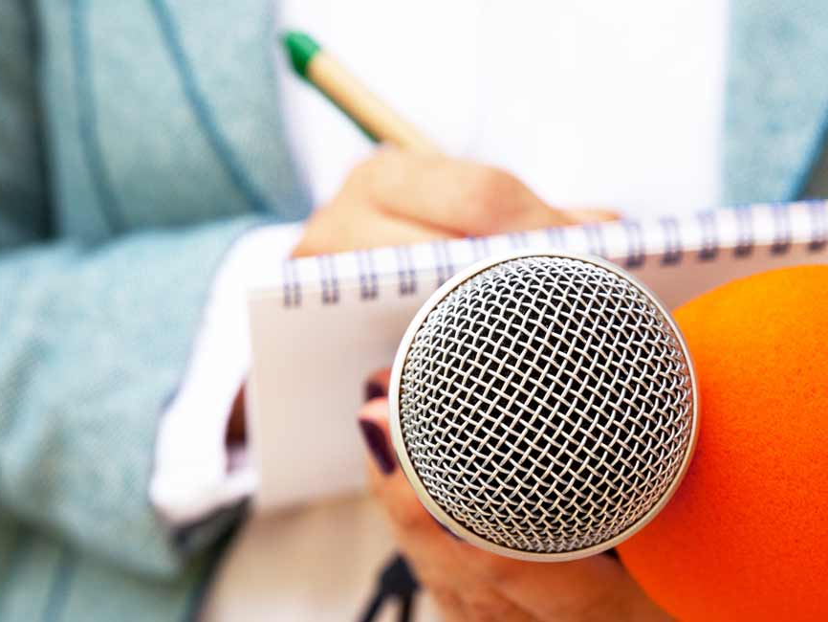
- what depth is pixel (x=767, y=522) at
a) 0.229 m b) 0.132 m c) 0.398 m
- a
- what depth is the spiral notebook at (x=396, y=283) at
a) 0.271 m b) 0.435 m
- a
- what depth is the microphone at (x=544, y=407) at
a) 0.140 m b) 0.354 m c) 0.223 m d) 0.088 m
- c
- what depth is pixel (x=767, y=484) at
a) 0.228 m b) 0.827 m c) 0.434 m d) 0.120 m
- a
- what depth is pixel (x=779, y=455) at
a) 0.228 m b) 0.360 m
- a
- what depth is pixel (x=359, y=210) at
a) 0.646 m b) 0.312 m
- b
